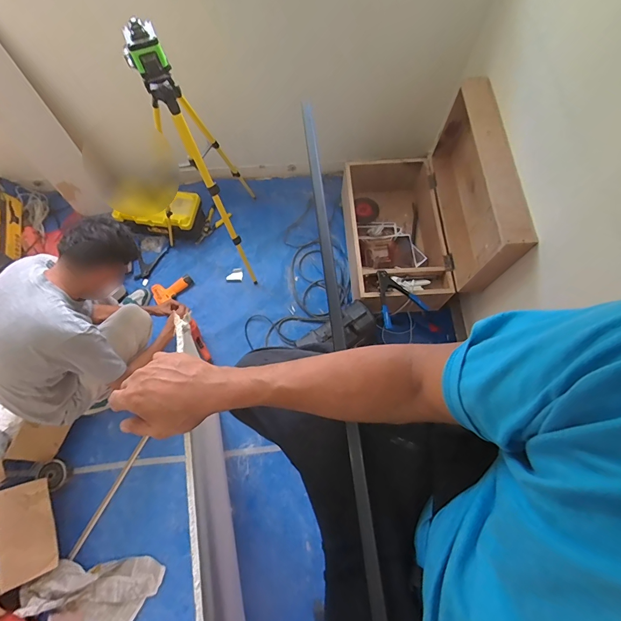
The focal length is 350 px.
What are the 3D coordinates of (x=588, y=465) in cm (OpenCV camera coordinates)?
(16.9, 9.4, 21.4)

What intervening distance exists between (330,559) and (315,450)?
124 millimetres

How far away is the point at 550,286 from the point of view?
31.87 inches

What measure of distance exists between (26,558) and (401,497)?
1.505 metres

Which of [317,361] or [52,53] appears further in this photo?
[52,53]

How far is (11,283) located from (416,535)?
116.5 cm

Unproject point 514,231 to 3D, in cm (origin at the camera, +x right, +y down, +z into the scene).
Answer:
(59.6, -23.1, 103.1)

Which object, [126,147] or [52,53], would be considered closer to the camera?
[52,53]

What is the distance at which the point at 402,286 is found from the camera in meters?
1.398

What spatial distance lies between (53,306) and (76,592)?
107.4 centimetres

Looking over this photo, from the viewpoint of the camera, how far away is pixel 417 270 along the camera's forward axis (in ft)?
4.662

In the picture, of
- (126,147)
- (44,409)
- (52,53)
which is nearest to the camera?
(44,409)

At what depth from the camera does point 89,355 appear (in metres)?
1.047

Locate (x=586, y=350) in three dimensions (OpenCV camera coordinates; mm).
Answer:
(176, 26, 225)

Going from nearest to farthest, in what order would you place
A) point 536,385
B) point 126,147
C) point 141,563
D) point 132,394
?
point 536,385 → point 132,394 → point 141,563 → point 126,147

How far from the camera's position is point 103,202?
177.2cm

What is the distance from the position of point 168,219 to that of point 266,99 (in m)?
0.693

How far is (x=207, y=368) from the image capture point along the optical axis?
0.443 metres

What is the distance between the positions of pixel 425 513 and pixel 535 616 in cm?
19.4

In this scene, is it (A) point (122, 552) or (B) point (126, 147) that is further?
(B) point (126, 147)

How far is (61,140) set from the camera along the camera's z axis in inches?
59.45

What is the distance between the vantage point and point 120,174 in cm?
170.9

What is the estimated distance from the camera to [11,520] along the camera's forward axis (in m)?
1.250
